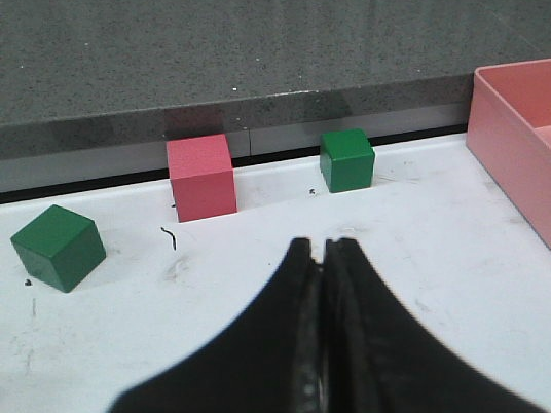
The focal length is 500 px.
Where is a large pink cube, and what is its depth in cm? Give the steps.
Position in the image: (199, 161)
Edge pixels: (195, 138), (208, 216)
Apparent size = √((208 - 195)² + (216 - 138)²) = 79 px
Physical size ≈ 8.1 cm
Distance = focal length · physical size / apparent size = 500 · 8.1 / 79 = 51.3 cm
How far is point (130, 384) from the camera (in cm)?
39.5
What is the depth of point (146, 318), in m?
0.428
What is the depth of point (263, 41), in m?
0.618
